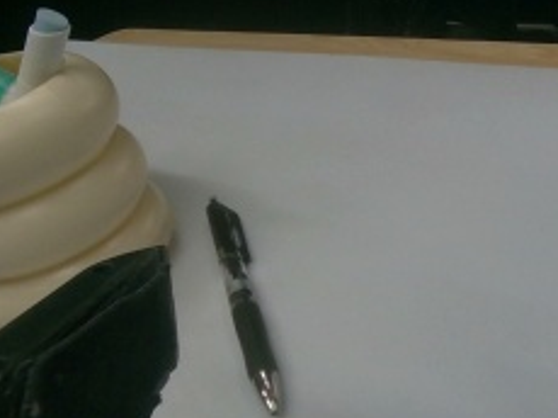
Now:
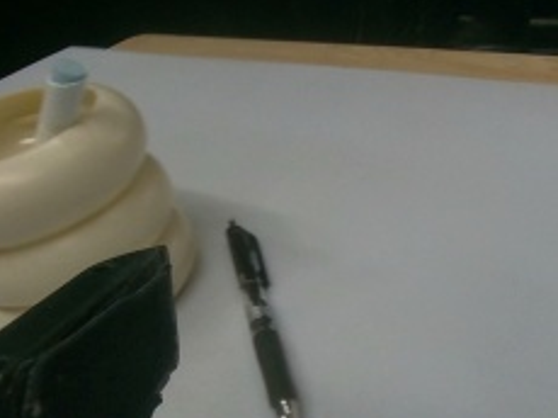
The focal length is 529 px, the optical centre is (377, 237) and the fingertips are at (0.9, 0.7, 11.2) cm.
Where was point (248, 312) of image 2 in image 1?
[228, 285]
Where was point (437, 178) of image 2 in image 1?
[424, 157]
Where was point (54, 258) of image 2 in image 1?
[19, 228]
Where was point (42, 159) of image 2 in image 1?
[5, 120]
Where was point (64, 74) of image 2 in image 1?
[48, 23]
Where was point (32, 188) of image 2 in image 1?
out of view
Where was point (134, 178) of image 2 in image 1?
[105, 148]
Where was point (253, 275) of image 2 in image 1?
[233, 250]
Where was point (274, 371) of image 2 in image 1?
[254, 343]
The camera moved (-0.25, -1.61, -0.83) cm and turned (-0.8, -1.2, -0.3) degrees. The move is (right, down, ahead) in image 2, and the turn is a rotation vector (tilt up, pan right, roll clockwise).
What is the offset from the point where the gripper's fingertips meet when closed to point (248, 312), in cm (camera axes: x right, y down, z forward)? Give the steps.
Match in image 1: (228, 285)
Lens distortion: small
With the camera's turn undone = (228, 285) rotated by (0.8, 1.2, 0.3) degrees = (240, 277)
Disparity in y = 277 - 312 = -35 px
Pixels from centre = 277 - 237 = 40 px
Depth = (focal length × move down - pixels from centre × move ahead) / disparity = (529 × (-1.61) - 40 × (-0.83)) / (-35) = (-851.69 - (-33.2)) / (-35) = -818.49 / (-35) = 23.4 cm
Right of the camera = (x - centre x) × depth / focal length = (248 - 377) × 23.4 / 529 = -5.7 cm
Down from the camera = (y - centre y) × depth / focal length = (312 - 237) × 23.4 / 529 = 3.3 cm
From the fingertips = (right, down, depth) - fingertips = (-5.7, 3.3, 23.4) - (0.9, 0.7, 11.2) = (-6.6, 2.6, 12.2) cm
Between the fingers? no
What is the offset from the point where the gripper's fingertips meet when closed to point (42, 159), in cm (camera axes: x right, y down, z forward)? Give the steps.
Match in image 1: (5, 120)
Lens distortion: small
With the camera's turn undone = (5, 120) rotated by (0.8, 1.2, 0.3) degrees = (21, 112)
Disparity in y = 112 - 159 = -47 px
Pixels from centre = 112 - 237 = -125 px
Depth = (focal length × move down - pixels from centre × move ahead) / disparity = (529 × (-1.61) - (-125) × (-0.83)) / (-47) = (-851.69 - 103.75) / (-47) = -955.44 / (-47) = 20.3 cm
Right of the camera = (x - centre x) × depth / focal length = (42 - 377) × 20.3 / 529 = -12.9 cm
Down from the camera = (y - centre y) × depth / focal length = (159 - 237) × 20.3 / 529 = -3.0 cm
From the fingertips = (right, down, depth) - fingertips = (-12.9, -3.0, 20.3) - (0.9, 0.7, 11.2) = (-13.8, -3.7, 9.1) cm
Between the fingers? no
